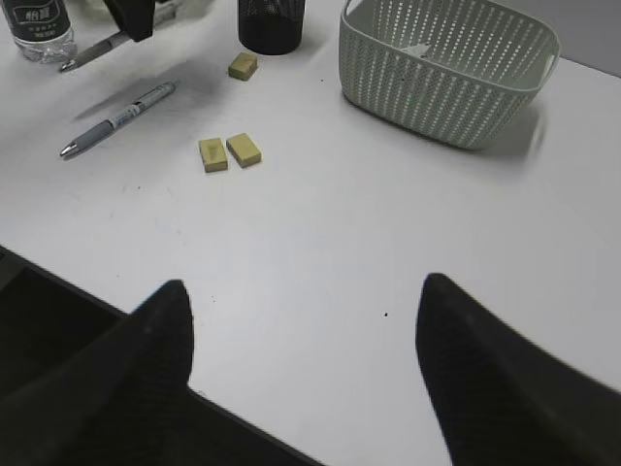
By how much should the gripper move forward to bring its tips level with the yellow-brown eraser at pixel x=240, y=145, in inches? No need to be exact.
Roughly 14 in ahead of the tips.
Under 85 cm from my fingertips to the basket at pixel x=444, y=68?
yes
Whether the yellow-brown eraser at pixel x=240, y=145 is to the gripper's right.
no
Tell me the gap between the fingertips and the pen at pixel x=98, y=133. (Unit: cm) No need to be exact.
Estimated at 40 cm.
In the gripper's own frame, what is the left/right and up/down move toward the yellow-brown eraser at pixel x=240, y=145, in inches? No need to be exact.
Move 2 in left and 2 in down.
